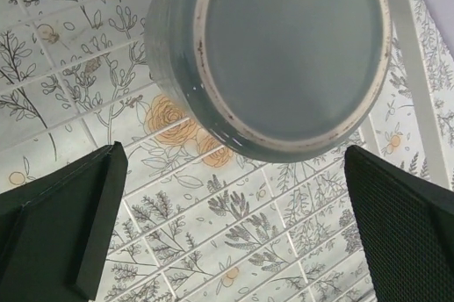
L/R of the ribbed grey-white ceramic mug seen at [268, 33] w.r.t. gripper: right
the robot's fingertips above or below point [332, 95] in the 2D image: below
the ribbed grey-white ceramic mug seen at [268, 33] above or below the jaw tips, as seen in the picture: above
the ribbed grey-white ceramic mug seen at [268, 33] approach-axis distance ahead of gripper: 0.028 m
